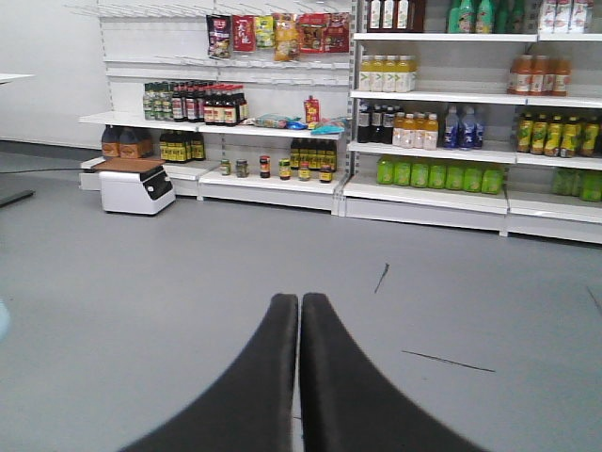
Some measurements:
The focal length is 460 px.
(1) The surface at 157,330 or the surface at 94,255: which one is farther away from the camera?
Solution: The surface at 94,255.
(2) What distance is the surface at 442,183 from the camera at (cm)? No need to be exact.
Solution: 268 cm.
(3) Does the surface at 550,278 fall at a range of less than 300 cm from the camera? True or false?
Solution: True.
